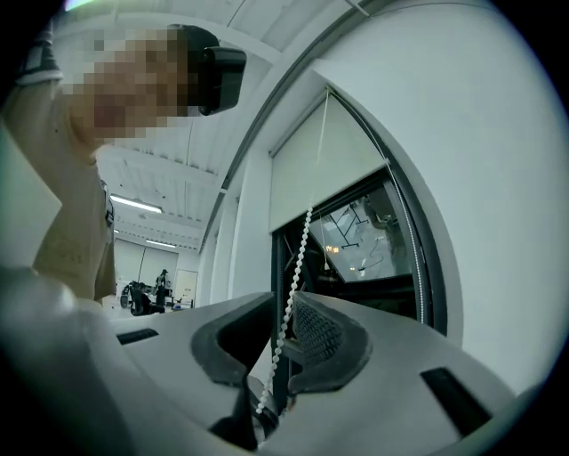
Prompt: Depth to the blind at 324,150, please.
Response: Along the camera's viewing axis, the blind at 324,150 is 64.6 cm out.

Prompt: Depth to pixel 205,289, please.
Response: Along the camera's viewing axis, pixel 205,289 is 260.1 cm out.

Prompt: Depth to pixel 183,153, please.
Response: Along the camera's viewing axis, pixel 183,153 is 145.0 cm out.

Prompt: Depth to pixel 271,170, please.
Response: Along the camera's viewing axis, pixel 271,170 is 116.4 cm out.

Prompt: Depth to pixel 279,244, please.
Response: Along the camera's viewing axis, pixel 279,244 is 89.5 cm out.

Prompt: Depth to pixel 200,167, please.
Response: Along the camera's viewing axis, pixel 200,167 is 172.5 cm out.

